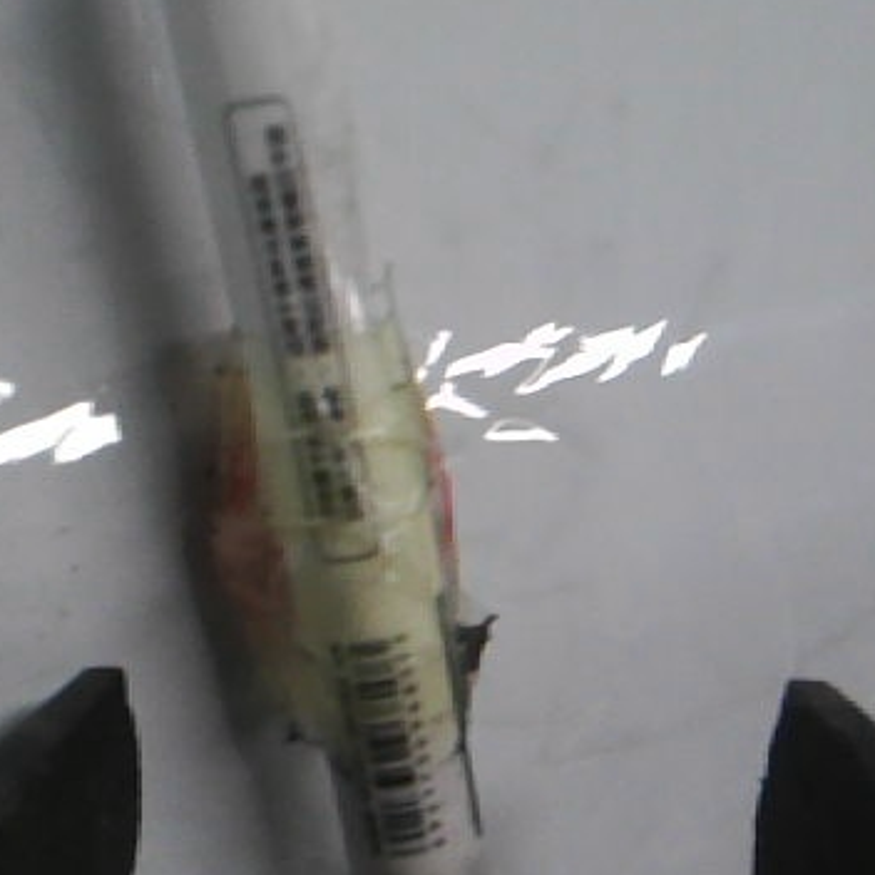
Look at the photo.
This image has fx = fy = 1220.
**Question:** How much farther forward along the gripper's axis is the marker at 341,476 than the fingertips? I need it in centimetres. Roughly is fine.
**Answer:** roughly 1cm

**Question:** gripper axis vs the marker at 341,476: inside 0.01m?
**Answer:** no

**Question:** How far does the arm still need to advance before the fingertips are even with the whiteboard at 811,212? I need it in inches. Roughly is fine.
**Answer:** roughly 4in

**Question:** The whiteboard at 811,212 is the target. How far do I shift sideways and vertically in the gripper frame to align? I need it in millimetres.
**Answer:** right by 56mm, then up by 34mm

